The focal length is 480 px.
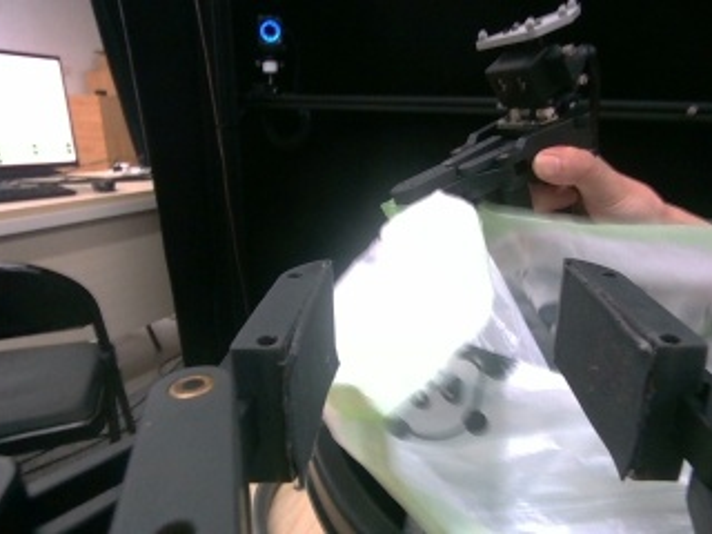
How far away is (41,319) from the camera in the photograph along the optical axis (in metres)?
0.97

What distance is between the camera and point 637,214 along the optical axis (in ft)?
0.94

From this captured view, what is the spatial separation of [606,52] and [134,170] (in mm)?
1772

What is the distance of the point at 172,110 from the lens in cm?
140.2

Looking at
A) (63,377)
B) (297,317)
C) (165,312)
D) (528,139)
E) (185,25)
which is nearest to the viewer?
(297,317)

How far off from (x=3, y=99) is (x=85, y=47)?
3.42 metres

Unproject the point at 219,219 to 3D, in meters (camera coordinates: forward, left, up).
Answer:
(1.587, 0.432, 0.152)

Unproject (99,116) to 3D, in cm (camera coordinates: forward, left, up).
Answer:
(370.4, 186.9, 110.0)

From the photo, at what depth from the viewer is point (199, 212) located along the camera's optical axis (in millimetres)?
1542

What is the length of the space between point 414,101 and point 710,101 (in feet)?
2.23

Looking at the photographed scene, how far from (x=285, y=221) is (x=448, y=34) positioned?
78.7 centimetres

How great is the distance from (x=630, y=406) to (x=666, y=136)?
3.844 ft

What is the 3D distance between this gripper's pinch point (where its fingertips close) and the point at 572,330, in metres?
0.03

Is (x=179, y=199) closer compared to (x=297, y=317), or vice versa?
(x=297, y=317)

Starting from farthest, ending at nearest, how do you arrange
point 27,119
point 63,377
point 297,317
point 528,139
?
point 27,119 > point 63,377 > point 528,139 > point 297,317

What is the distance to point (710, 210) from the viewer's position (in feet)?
3.25

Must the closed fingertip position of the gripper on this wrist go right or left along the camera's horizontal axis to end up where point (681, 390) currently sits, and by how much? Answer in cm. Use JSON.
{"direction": "right", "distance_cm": 2.9}

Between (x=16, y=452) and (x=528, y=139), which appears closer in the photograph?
(x=528, y=139)

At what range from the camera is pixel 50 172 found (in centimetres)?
181.7

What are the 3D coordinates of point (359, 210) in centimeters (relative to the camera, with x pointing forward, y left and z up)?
(149.1, -1.3, 17.4)

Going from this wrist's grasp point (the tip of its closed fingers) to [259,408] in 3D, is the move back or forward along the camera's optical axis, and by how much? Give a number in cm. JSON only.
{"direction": "back", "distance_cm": 3.6}

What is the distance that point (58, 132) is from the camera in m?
1.72

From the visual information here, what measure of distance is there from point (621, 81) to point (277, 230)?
3.715ft

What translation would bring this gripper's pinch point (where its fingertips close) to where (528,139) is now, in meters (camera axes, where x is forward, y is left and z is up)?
(0.158, -0.079, 0.081)

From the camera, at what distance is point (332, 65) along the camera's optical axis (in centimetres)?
143.5

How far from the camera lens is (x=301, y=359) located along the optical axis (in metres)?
0.08
